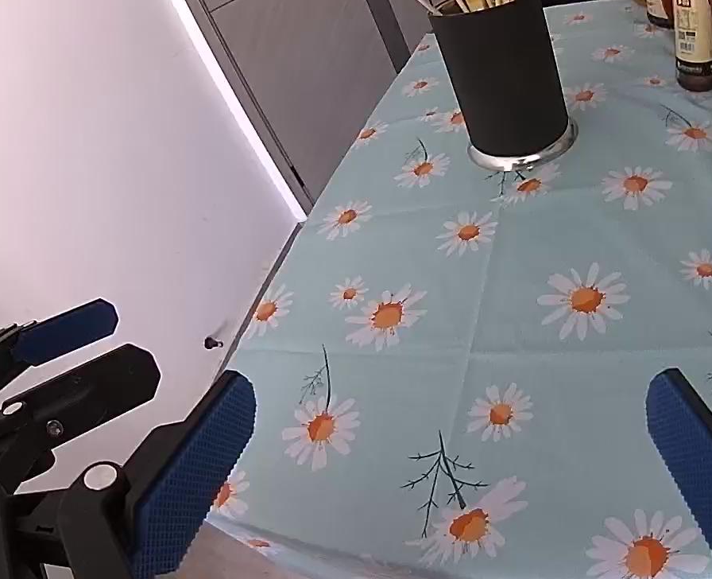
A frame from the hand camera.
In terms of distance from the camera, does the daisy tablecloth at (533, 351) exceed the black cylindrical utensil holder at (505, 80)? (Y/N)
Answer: N
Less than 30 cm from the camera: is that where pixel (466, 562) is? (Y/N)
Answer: Y
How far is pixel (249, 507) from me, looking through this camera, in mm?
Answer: 326
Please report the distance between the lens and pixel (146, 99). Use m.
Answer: 1.499
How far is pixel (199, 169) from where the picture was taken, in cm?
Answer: 172.6
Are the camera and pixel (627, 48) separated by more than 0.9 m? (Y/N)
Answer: N
